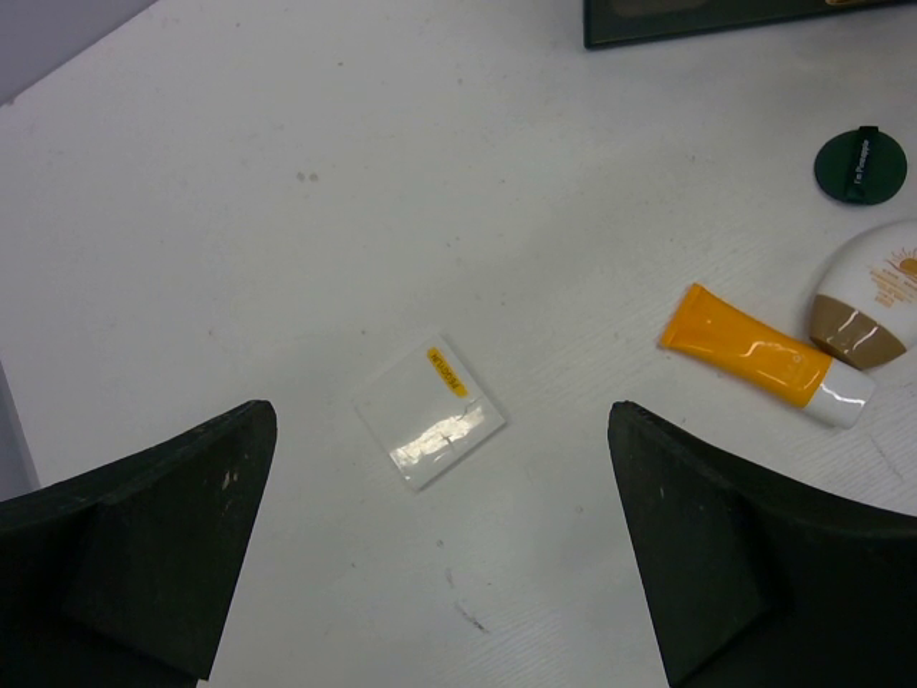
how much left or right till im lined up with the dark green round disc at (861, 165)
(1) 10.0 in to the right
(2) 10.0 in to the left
1
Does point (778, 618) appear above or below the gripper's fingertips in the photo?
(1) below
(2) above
1
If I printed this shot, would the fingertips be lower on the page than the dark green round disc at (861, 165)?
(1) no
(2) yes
2
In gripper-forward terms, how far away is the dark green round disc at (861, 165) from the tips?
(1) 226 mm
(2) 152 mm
1
